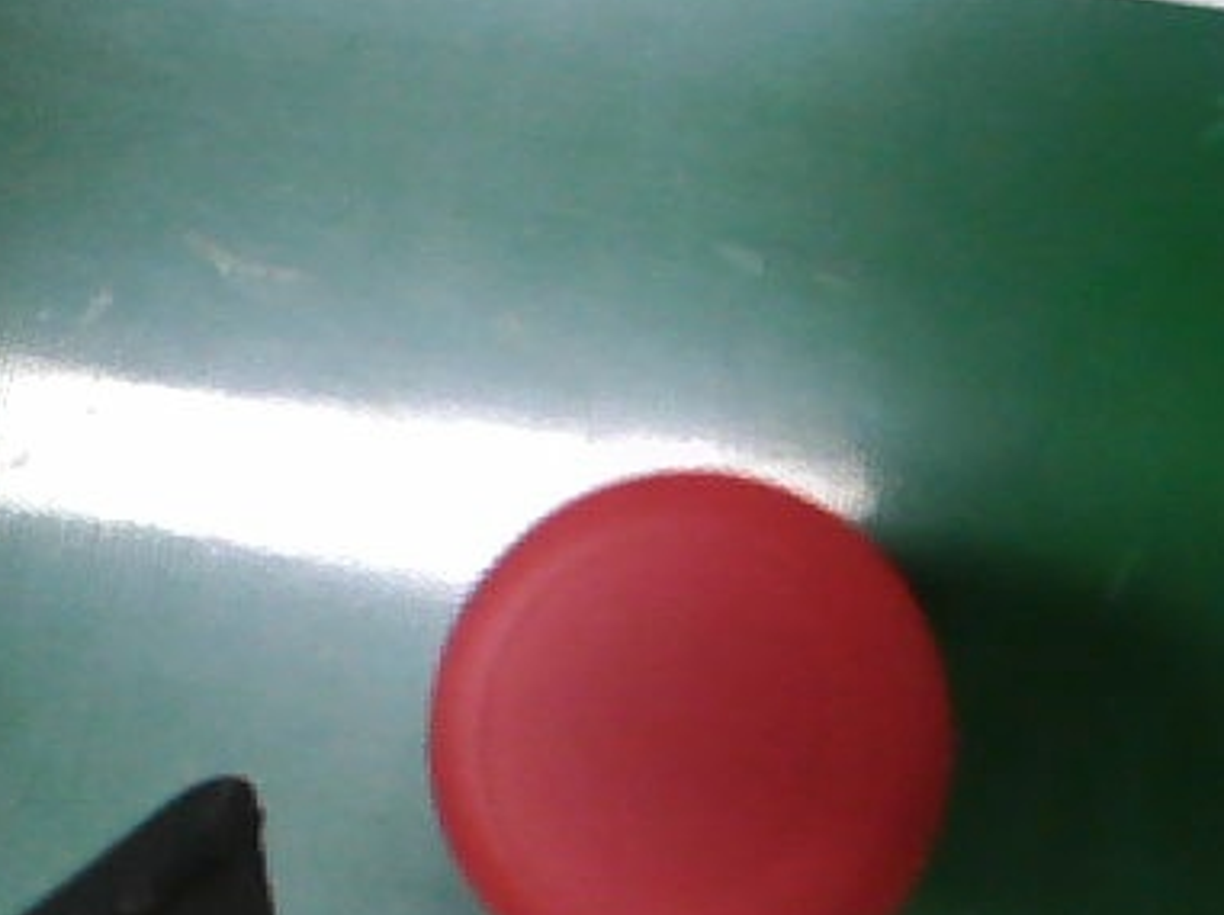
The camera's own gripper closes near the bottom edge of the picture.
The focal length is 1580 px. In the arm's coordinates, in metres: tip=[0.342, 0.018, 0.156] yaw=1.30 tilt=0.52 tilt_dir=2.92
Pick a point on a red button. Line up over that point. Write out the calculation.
Red button: at (692, 717)
Going straight down, the gripper lands at: (811, 884)
Error right in the image ≈ -0.009 m
Error up in the image ≈ 0.013 m
Image right, in the arm's axes = (cos(yaw), sin(yaw)) = (cos(1.30), sin(1.30)) = (0.267, 0.964)
Image up, in the arm's axes = (-sin(yaw), cos(yaw)) = (-0.964, 0.267)
Move = error right × image right + error up × image up = -0.009 × (0.267, 0.964) + 0.013 × (-0.964, 0.267) = (-0.015, -0.005) m
Target = tip + move = (0.342, 0.018) + (-0.015, -0.005) = (0.327, 0.013) m
Distance to move = √((-0.015)² + (-0.005)²) = 0.016 m
Lined up to begin with (within 0.02 m)? 0.016 < 0.02, so yes
